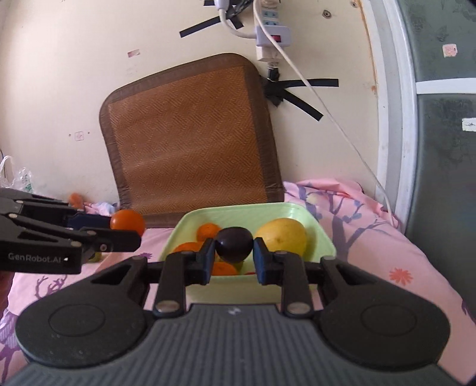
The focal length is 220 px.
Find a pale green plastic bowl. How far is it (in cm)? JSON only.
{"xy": [243, 288], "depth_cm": 17.8}
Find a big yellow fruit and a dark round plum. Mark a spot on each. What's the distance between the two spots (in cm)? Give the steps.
Big yellow fruit: pixel (280, 233), depth: about 22.4 cm
Dark round plum: pixel (233, 243), depth: about 13.1 cm
Difference in the image plane: about 5.0 cm
Depth difference = 22.4 - 13.1 = 9.3 cm
Total distance = sqrt(difference in the image plane^2 + depth difference^2) = sqrt(5.0^2 + 9.3^2) = 10.6 cm
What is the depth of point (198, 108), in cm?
42.5
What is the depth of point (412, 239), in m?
0.338
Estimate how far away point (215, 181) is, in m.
0.463
